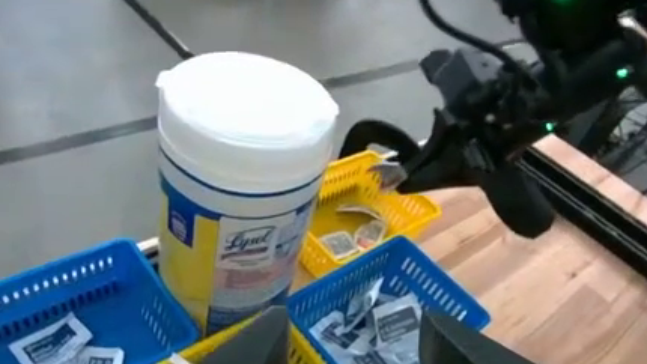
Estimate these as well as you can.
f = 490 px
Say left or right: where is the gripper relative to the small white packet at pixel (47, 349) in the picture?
Right
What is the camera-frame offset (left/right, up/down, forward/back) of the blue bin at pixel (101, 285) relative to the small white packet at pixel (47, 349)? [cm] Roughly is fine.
Right by 3 centimeters / up by 5 centimeters / forward by 3 centimeters
